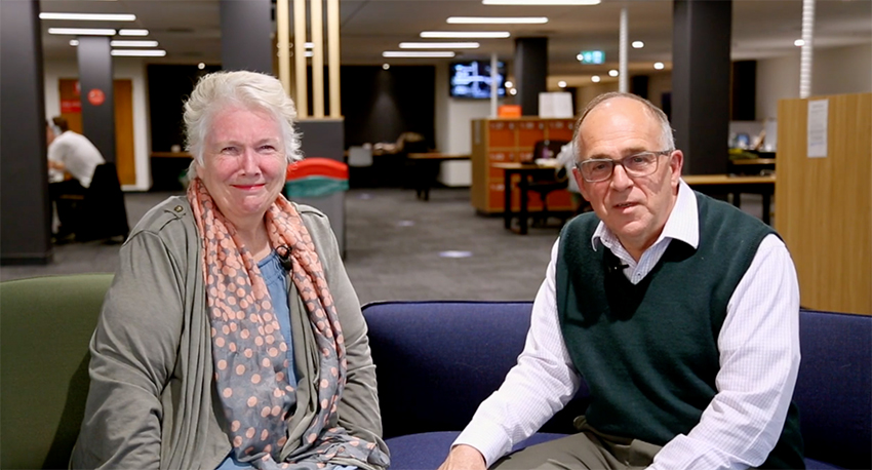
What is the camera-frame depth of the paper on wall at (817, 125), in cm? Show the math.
Edges: (817, 99), (816, 157)
Real span parallel to the image plane ≈ 37.0 cm
Span in the image = √((817 − 816)² + (157 − 99)²) = 58 px
Focal length ≈ 880 px
Distance = focal length × real span ÷ span in the image = 880 × 37.0 ÷ 58 = 561.4 cm
